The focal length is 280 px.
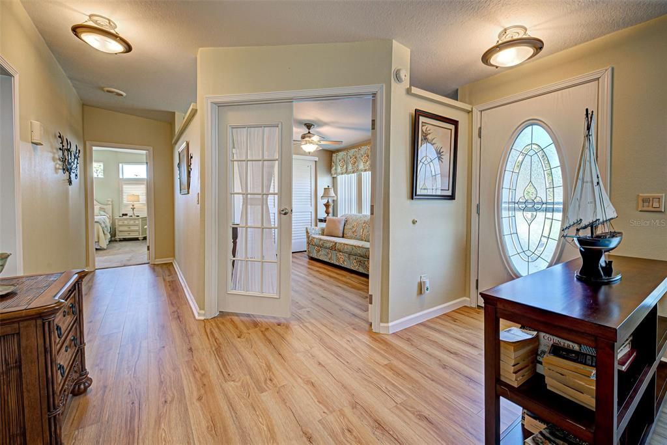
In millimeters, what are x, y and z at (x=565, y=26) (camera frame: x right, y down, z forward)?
(1693, -1436, 2082)

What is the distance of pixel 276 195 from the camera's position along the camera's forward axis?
2.56 metres

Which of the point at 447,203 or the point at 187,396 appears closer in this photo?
the point at 187,396

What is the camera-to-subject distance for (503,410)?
1.51 metres

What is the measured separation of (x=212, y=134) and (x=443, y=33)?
208cm

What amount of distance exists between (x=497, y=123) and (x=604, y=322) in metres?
2.43

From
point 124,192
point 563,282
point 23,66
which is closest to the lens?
point 563,282

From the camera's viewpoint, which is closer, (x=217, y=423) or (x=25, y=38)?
(x=217, y=423)

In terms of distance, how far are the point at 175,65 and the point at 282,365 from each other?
9.76 ft

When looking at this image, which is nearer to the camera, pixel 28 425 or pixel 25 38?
pixel 28 425

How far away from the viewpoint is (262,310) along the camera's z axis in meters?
2.63

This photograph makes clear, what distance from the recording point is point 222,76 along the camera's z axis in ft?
8.28

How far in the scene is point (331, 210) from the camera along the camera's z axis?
6500 millimetres

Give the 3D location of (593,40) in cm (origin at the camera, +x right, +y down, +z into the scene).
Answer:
(203, -142, 222)

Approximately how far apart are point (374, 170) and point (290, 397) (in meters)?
1.72

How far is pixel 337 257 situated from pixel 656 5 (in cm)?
405

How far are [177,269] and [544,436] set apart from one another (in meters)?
4.67

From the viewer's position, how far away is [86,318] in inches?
104

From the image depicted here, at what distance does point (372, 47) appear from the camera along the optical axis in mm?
2324

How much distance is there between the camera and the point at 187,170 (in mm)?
3291

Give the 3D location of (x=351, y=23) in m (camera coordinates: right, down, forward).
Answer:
(0.13, -1.47, 2.10)

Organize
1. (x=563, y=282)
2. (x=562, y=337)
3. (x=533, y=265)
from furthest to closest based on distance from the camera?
(x=533, y=265), (x=563, y=282), (x=562, y=337)

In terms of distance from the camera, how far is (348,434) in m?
1.33
